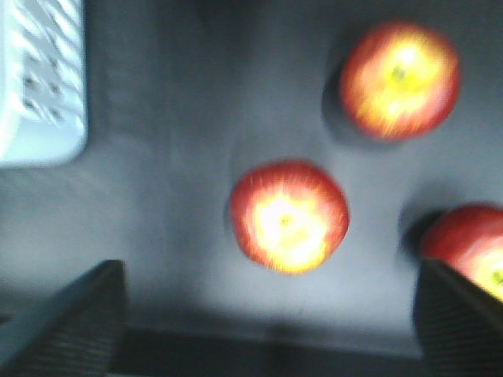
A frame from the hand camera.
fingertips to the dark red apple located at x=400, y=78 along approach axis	0.160 meters
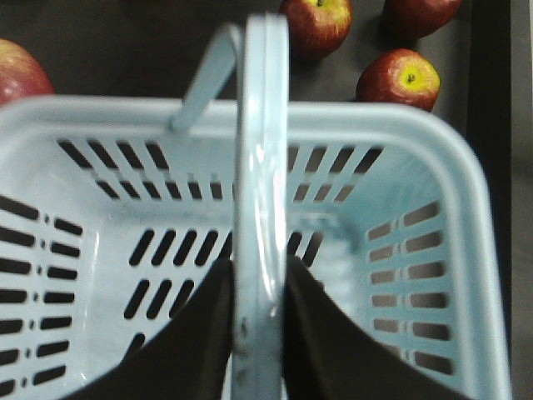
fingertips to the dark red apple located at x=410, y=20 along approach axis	0.382 meters
